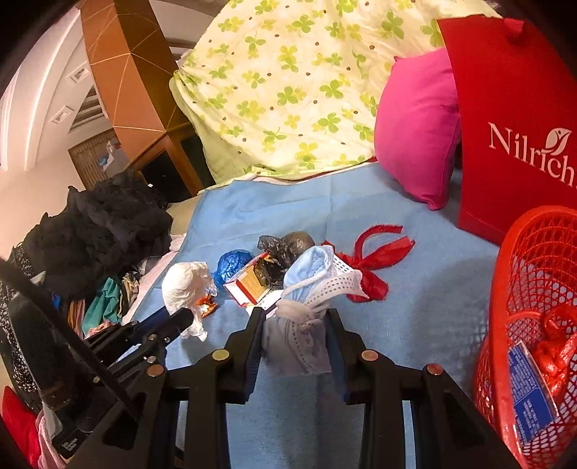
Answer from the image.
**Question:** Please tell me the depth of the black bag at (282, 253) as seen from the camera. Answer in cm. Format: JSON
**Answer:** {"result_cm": 31.0}

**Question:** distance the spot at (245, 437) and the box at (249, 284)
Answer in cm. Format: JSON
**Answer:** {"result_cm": 21.0}

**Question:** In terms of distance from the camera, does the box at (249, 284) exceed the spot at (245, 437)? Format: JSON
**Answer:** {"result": true}

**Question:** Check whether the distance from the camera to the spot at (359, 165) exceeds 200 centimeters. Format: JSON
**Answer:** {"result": false}

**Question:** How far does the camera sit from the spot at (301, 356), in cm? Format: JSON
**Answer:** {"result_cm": 10.6}

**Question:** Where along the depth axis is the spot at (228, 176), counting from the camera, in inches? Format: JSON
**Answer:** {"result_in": 44.0}

